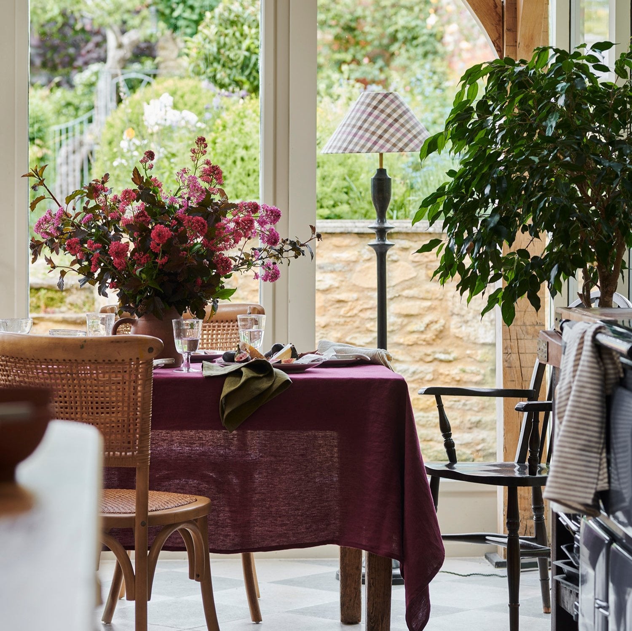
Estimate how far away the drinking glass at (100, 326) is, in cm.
495.7
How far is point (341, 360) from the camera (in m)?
4.848
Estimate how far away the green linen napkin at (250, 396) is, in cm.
415.2
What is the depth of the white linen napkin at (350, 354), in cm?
512.1
